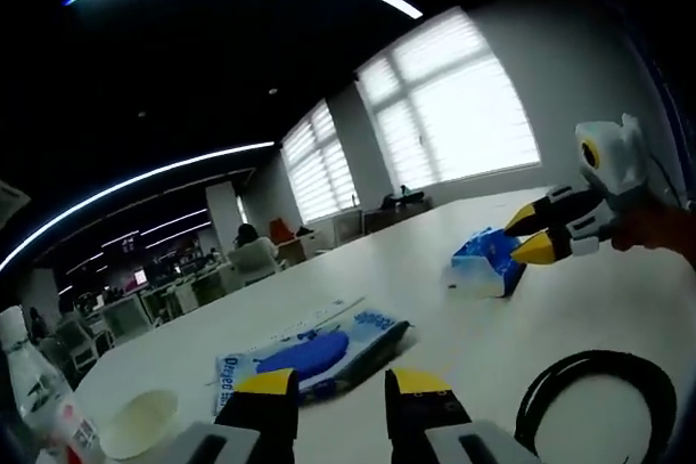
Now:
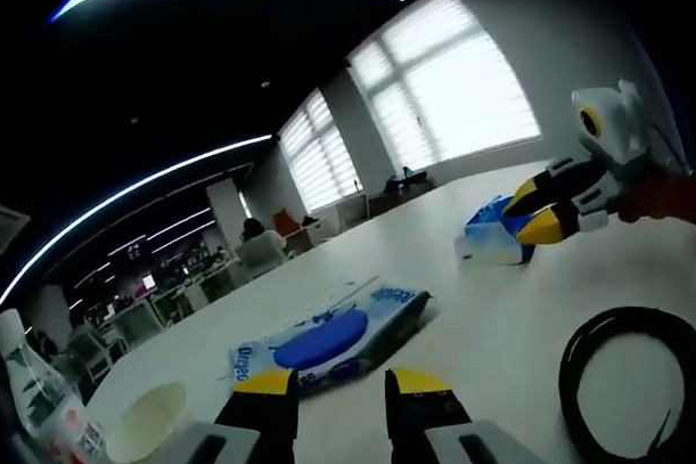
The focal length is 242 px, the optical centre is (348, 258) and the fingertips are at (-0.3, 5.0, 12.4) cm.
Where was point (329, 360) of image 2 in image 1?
[311, 377]
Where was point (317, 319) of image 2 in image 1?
[301, 337]
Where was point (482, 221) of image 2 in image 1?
[468, 254]
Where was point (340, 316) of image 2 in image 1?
[323, 335]
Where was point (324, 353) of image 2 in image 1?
[306, 370]
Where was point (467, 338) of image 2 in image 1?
[441, 367]
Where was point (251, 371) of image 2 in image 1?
[235, 380]
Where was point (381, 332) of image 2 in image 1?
[359, 356]
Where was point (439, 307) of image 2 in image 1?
[418, 335]
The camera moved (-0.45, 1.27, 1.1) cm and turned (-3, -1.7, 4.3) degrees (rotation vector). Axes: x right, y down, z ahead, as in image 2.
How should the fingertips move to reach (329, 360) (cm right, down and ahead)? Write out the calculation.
Same point in image 1: (311, 377)
Lens distortion: small
Without the rotation = (311, 377) rotated by (3, 1.7, -4.3) degrees = (327, 363)
Shift in y = 363 - 360 = 3 px, too small to triangulate
Depth by eye ≈ 19.5 cm
Right of the camera ≈ -1.6 cm
Down from the camera ≈ 8.8 cm
Offset = (right, down, depth) - fingertips = (-1.6, 8.8, 19.5) - (-0.3, 5.0, 12.4) = (-1.3, 3.8, 7.1) cm
Between the fingers? no
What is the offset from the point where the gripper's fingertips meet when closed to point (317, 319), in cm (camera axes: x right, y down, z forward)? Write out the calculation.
Same point in image 1: (301, 337)
Lens distortion: small
Without the rotation = (301, 337) rotated by (3, 1.7, -4.3) degrees = (315, 326)
Shift in y = 326 - 319 = 7 px, too small to triangulate
Depth by eye ≈ 29.5 cm
Right of the camera ≈ -3.9 cm
Down from the camera ≈ 7.7 cm
Offset = (right, down, depth) - fingertips = (-3.9, 7.7, 29.5) - (-0.3, 5.0, 12.4) = (-3.6, 2.7, 17.1) cm
Between the fingers? no
